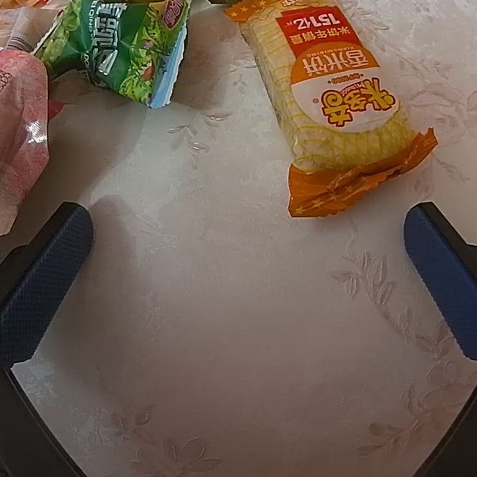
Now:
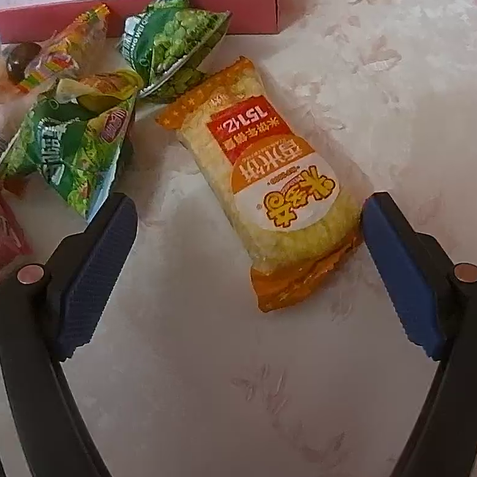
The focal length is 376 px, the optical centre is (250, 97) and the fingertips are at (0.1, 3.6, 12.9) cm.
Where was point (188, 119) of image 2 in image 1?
[257, 13]
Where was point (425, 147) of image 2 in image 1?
[460, 49]
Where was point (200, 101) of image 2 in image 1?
[272, 1]
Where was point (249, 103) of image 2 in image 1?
[322, 10]
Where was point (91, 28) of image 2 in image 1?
out of view
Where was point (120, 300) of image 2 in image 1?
[182, 196]
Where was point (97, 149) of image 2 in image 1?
[159, 30]
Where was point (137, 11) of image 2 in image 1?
out of view
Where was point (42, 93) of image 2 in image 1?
out of view
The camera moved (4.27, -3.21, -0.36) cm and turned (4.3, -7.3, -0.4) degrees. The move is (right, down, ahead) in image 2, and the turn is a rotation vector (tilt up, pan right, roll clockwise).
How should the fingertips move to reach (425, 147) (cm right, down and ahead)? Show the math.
Match in image 1: (460, 49)
Lens distortion: too large to triangulate
Depth by eye ≈ 14.5 cm
Right of the camera ≈ 7.3 cm
Down from the camera ≈ 2.1 cm
Offset = (right, down, depth) - fingertips = (7.3, 2.1, 14.5) - (0.1, 3.6, 12.9) = (7.2, -1.5, 1.6) cm
Would closing now pinch that exact spot? no
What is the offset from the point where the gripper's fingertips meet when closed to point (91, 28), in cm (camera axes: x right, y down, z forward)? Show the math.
Match in image 1: out of view, so can't triangulate
Depth by eye ≈ 18.3 cm
Right of the camera ≈ -8.4 cm
Down from the camera ≈ -3.7 cm
Offset = (right, down, depth) - fingertips = (-8.4, -3.7, 18.3) - (0.1, 3.6, 12.9) = (-8.5, -7.3, 5.4) cm
Would closing now pinch that exact spot? no
